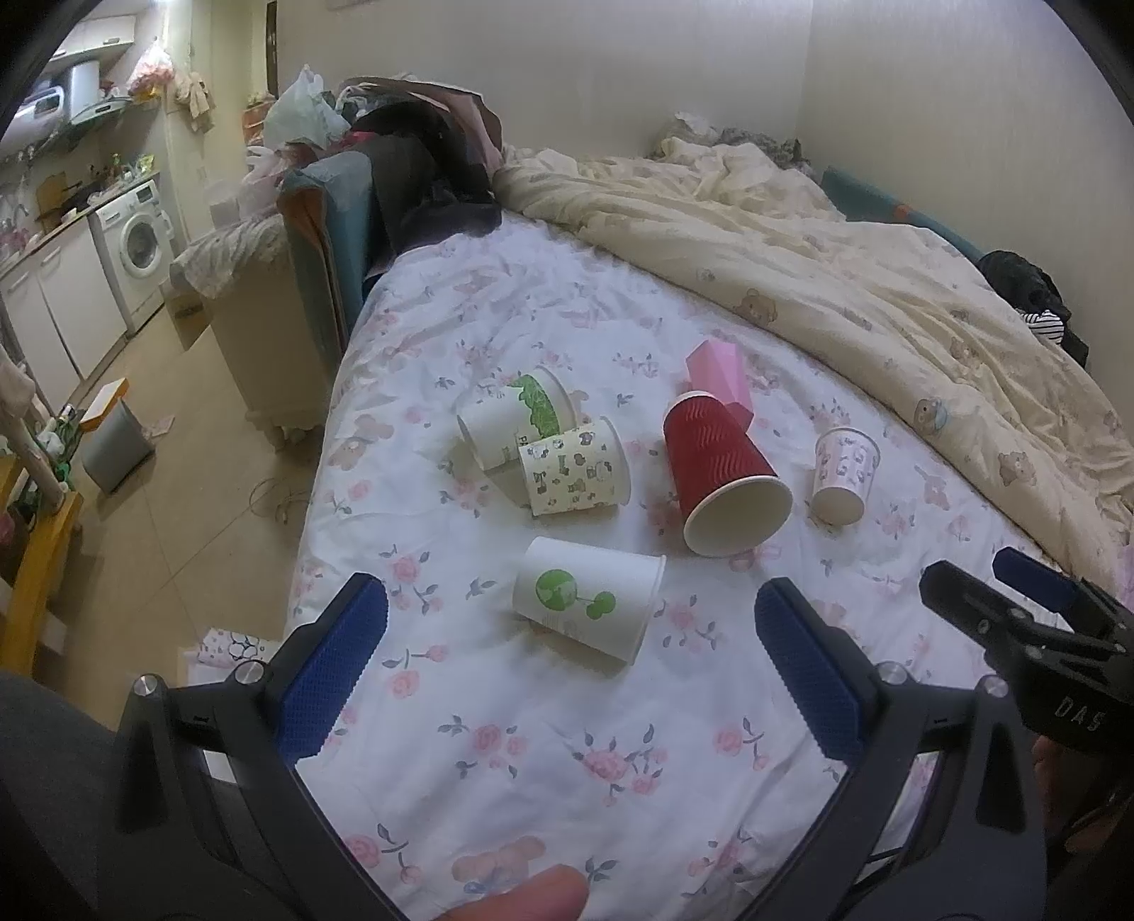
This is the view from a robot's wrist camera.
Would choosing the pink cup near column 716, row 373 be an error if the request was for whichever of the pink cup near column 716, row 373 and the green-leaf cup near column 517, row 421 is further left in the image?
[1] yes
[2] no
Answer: 1
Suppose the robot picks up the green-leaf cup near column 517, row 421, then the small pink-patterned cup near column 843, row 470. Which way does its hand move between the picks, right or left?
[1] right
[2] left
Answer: 1
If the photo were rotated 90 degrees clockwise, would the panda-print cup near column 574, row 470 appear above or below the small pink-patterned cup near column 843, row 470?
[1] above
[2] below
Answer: 1
